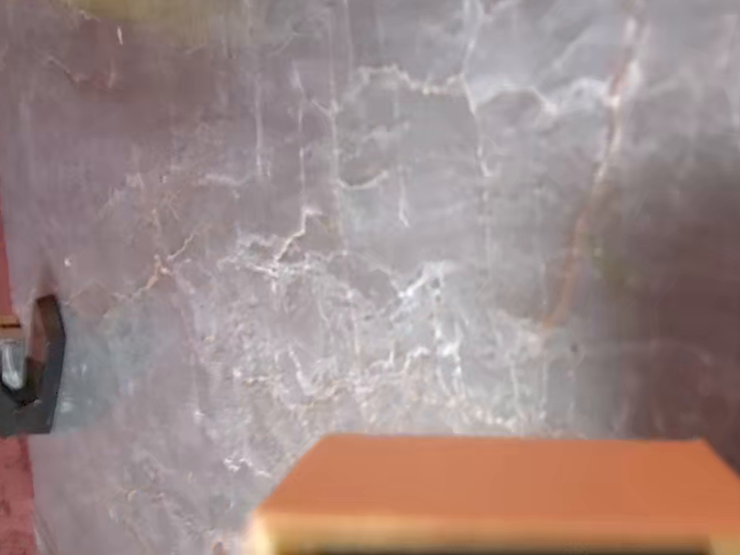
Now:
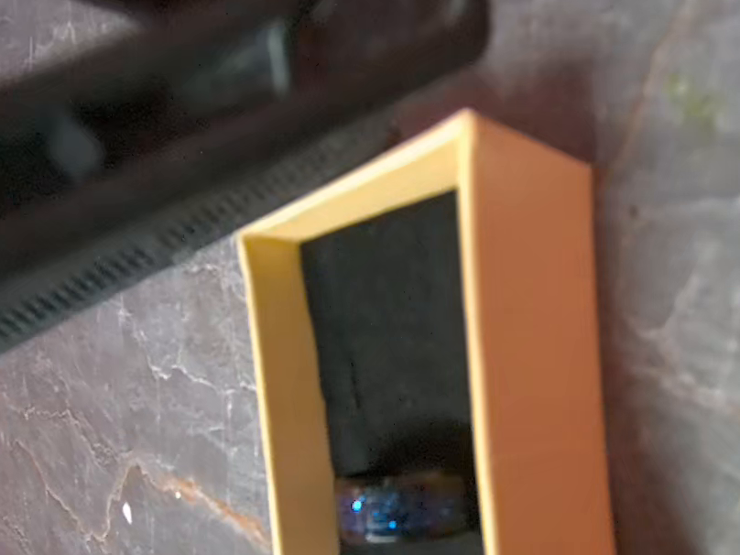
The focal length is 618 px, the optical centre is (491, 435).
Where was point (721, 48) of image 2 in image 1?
[624, 221]
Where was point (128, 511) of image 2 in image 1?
out of view
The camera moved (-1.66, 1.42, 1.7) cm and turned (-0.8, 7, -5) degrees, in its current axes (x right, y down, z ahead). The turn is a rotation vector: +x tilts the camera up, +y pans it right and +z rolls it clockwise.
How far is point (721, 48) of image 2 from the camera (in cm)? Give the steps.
Match in image 1: (624, 221)
Lens distortion: small, but non-square pixels can throw off triangulation
Depth ≈ 7.3 cm
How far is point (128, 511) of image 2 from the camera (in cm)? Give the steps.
Match in image 1: out of view, so can't triangulate
Depth ≈ 19.7 cm
